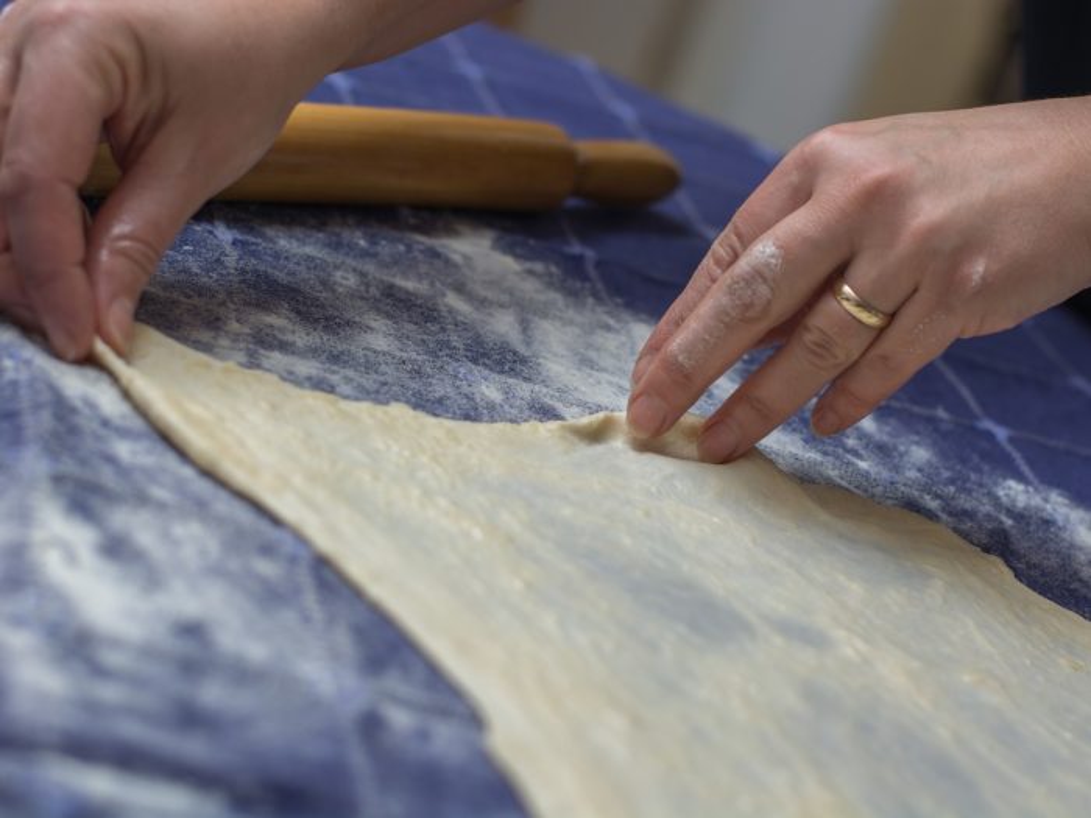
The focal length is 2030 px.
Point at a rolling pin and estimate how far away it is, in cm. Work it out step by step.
Pixel: (438, 164)
Edge pixels: (97, 159), (677, 169)
Size in the image = sqrt((677 - 97)**2 + (169 - 159)**2) = 580 px
Physical size ~ 29.0 cm
Depth = focal length * physical size / size in the image = 2030 * 29.0 / 580 = 101.5 cm
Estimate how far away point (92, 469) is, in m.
0.671
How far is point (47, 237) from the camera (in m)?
0.713
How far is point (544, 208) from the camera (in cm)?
109.0
